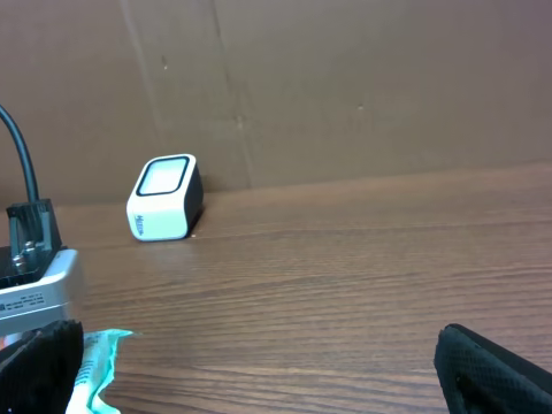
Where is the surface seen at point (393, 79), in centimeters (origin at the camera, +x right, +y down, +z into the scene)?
(17.1, -18.5, 54.7)

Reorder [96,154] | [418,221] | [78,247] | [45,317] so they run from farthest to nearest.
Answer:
[96,154]
[78,247]
[418,221]
[45,317]

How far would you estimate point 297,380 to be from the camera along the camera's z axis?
0.296m

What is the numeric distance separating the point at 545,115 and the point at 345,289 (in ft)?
1.326

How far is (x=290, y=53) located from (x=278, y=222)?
25.1 centimetres

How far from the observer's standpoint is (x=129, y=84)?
613 millimetres

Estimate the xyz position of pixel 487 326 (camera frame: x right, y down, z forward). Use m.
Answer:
(0.174, 0.098, 0.314)

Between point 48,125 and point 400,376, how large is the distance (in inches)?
27.78

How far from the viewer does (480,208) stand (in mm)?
478

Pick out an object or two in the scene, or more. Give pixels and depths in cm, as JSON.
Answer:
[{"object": "brown cardboard wall", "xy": [378, 79], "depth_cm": 55.0}]

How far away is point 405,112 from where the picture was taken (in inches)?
22.18

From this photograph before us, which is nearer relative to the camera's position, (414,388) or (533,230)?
(414,388)

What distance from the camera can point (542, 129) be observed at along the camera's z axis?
21.45 inches

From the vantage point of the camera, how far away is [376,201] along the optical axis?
538 mm

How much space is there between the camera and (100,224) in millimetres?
626

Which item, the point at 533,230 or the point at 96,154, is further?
the point at 96,154

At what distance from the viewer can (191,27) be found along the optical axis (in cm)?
55.7

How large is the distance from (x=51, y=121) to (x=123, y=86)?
0.568 feet
